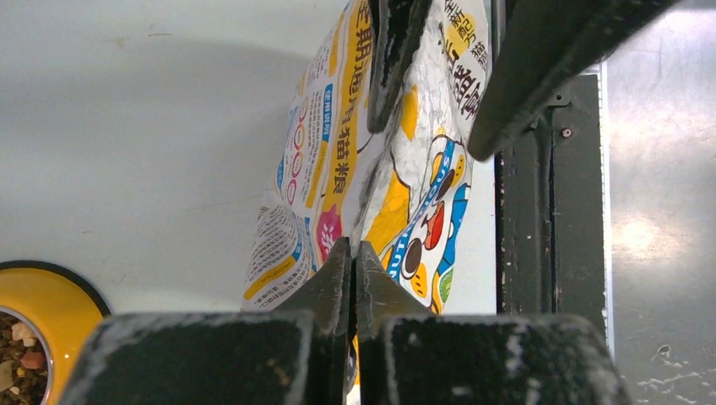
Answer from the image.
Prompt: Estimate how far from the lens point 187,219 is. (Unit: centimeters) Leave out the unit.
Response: 41

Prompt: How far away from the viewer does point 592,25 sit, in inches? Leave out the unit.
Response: 3

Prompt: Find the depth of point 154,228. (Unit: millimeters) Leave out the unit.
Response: 408

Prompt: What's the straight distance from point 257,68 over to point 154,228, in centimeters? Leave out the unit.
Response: 22

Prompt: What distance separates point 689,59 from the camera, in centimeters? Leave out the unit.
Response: 43

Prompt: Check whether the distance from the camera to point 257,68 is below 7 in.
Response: nope

